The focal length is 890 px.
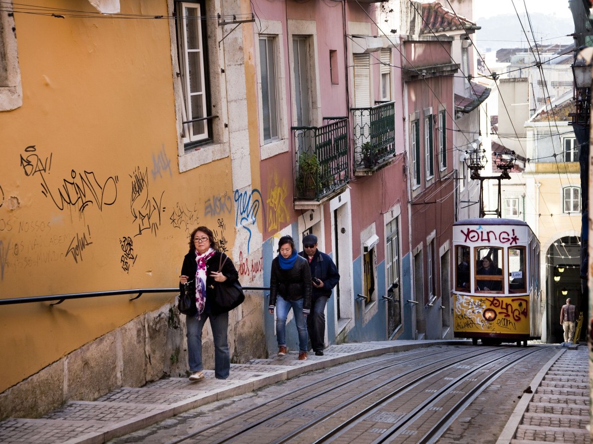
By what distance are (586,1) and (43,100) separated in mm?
11817

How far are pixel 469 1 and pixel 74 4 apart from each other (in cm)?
3094

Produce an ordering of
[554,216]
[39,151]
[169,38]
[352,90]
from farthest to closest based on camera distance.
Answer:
[554,216] > [352,90] > [169,38] > [39,151]

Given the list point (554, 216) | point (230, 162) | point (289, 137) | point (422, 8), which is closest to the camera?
point (230, 162)

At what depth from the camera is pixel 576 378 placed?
10.6m

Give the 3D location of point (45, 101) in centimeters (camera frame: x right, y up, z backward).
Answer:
(-195, 94, -690)

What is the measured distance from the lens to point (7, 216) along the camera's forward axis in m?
6.36

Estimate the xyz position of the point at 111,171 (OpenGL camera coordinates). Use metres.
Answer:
(-1.65, 0.45, -7.95)

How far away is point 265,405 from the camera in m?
7.86

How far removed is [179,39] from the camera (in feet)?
33.0

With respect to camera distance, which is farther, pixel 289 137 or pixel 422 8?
pixel 422 8

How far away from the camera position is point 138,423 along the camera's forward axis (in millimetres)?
6530

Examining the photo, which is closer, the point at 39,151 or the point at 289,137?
the point at 39,151

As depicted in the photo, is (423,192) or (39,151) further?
(423,192)

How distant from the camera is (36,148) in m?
6.73

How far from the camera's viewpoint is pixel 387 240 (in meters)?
20.7

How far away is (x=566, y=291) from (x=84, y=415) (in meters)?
40.4

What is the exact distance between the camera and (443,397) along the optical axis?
8846mm

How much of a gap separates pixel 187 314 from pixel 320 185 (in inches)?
236

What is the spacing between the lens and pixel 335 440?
6.72 m

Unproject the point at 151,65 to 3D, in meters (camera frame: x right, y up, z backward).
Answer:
(-1.45, 1.57, -8.87)

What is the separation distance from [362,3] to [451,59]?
9.13m

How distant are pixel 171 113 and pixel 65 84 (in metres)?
2.20
